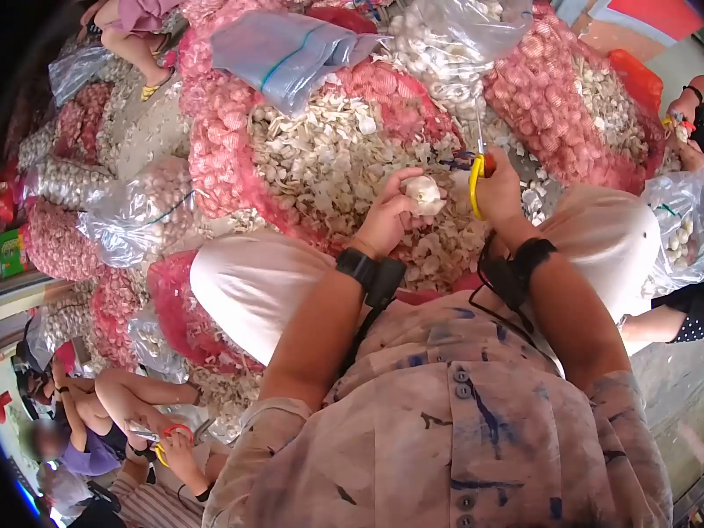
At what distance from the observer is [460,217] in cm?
60.4

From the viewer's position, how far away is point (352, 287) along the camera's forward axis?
0.362 meters

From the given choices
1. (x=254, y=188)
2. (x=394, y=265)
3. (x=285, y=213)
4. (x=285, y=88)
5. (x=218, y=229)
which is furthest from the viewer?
(x=218, y=229)

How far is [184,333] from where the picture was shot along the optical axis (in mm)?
886

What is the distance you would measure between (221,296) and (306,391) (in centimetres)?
18.5

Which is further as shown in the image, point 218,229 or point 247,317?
point 218,229

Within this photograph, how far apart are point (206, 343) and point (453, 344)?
86.9 cm

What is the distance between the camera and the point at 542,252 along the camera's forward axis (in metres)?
0.278

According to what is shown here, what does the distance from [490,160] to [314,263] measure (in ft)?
1.098

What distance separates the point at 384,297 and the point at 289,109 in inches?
16.69

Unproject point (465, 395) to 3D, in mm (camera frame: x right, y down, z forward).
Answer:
(82, 97, 170)

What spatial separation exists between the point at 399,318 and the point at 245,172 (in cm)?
49.9

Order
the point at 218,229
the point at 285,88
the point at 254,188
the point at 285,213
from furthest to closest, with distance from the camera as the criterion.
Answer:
the point at 218,229, the point at 285,213, the point at 254,188, the point at 285,88

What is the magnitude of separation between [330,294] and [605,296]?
37.6cm

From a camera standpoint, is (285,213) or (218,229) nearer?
(285,213)

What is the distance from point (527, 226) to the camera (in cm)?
30.4

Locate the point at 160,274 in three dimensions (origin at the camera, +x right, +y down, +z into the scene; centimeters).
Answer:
(-82.0, 2.8, 94.3)

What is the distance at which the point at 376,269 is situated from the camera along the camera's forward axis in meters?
0.369

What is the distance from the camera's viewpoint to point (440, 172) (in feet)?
1.940

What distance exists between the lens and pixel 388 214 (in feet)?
1.168

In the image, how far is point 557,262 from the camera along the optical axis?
26.7 cm

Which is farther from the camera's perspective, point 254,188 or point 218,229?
point 218,229

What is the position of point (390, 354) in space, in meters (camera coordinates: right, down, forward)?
(0.041, 0.099, 0.284)
